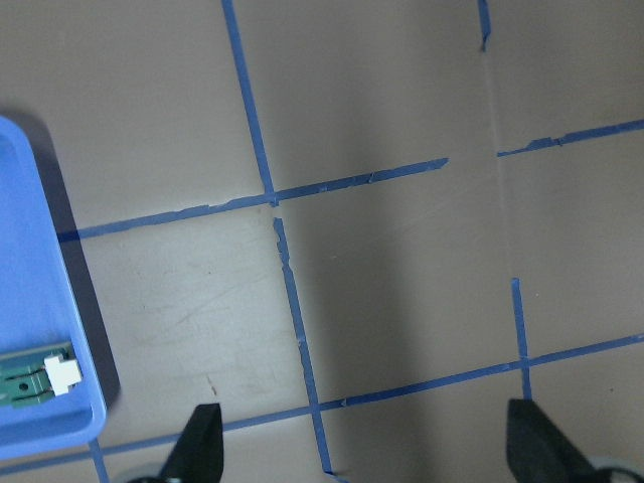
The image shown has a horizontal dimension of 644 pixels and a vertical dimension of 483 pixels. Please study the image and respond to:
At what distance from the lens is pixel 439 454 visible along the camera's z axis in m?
0.535

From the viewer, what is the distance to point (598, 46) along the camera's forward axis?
471 millimetres

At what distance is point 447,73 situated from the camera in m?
0.463

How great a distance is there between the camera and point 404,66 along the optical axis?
458 mm

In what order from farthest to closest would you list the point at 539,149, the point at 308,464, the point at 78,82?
the point at 308,464 → the point at 539,149 → the point at 78,82

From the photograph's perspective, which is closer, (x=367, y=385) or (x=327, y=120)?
(x=327, y=120)

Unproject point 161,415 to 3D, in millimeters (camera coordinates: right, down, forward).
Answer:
(-175, 184, 499)

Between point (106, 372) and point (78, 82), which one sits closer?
point (78, 82)

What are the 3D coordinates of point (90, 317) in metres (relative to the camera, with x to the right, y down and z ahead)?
(-0.239, 0.075, 0.474)

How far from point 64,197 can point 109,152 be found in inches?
2.45

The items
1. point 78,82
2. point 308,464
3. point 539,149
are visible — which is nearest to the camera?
point 78,82

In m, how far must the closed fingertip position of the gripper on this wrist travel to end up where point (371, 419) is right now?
0.387

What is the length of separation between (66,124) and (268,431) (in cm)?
37.4

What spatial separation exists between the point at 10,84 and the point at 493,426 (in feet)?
2.006

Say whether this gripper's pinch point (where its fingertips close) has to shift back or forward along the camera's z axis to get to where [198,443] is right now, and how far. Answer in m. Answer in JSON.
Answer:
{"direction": "back", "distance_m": 0.039}

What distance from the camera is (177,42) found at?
1.436 ft

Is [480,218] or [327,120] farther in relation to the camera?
[480,218]

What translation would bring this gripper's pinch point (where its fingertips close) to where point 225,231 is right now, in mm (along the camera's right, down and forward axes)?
(-112, -69, 311)

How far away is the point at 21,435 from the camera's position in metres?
0.471

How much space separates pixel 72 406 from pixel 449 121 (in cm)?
48.6

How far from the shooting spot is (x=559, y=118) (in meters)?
0.480

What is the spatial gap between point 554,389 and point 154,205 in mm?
483

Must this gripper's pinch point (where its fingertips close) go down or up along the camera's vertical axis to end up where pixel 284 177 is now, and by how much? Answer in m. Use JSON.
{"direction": "up", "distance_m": 0.123}

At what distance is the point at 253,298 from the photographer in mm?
485

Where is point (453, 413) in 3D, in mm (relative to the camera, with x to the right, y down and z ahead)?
(145, 192, 527)

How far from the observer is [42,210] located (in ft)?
1.398

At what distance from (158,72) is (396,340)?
1.186ft
